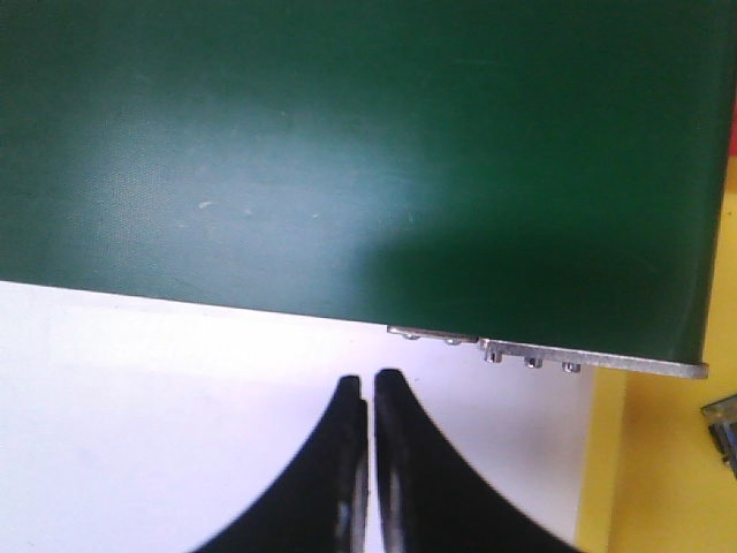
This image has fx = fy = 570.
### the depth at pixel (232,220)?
roughly 0.209m

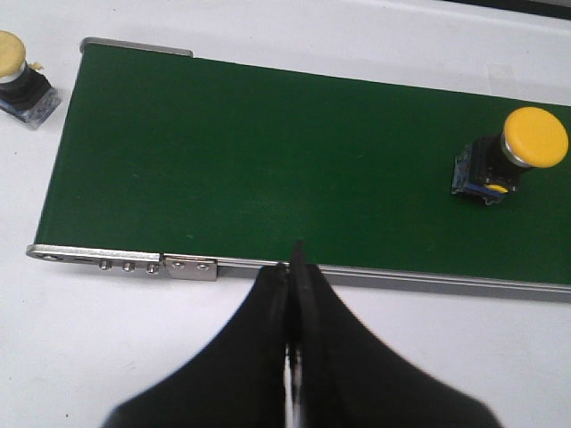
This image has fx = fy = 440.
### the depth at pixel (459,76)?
roughly 0.444m

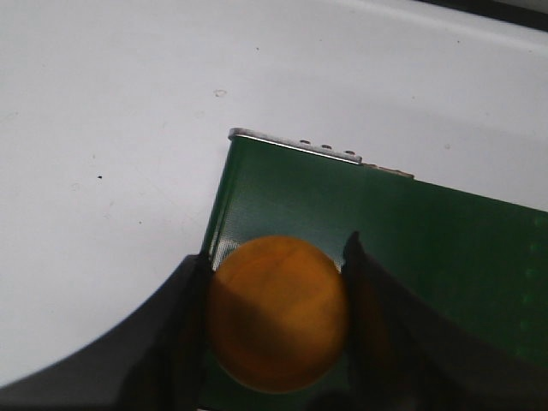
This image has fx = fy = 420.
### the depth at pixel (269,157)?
roughly 0.250m

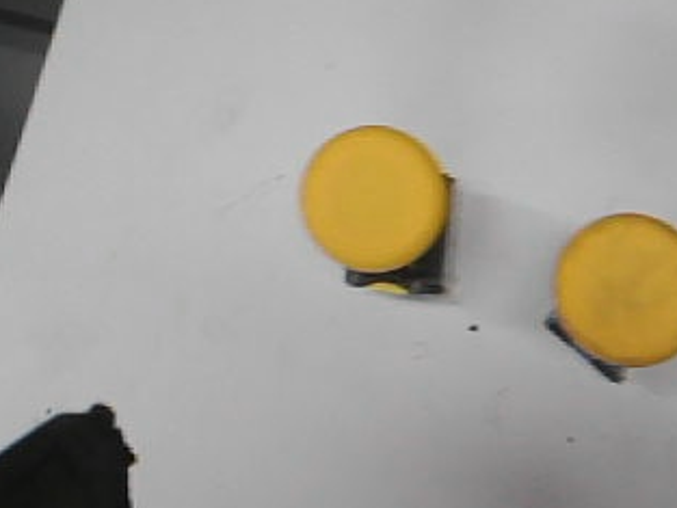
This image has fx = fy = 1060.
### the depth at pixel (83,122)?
roughly 0.372m

